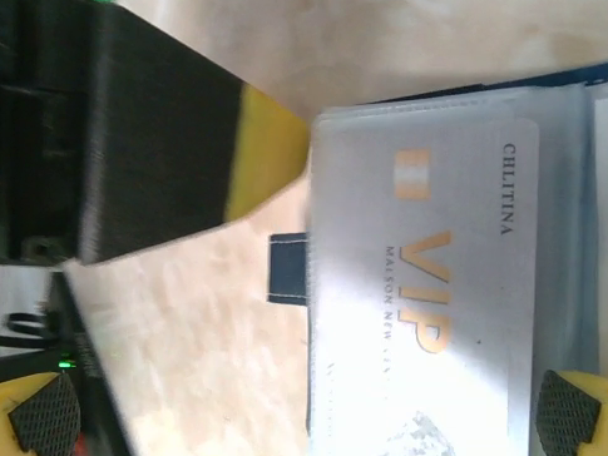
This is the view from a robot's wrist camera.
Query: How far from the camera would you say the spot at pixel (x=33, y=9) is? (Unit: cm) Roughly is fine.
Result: The depth is 11 centimetres.
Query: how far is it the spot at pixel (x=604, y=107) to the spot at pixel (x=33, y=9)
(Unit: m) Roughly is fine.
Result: ~0.12 metres
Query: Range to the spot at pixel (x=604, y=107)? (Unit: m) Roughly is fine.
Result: 0.10 metres, roughly.
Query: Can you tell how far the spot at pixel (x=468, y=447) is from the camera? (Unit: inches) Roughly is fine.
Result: The camera is 4 inches from the spot at pixel (x=468, y=447).
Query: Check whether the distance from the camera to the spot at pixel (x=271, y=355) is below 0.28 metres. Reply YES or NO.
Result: YES.
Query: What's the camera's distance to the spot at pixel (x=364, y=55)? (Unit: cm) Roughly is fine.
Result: It's about 14 centimetres away.
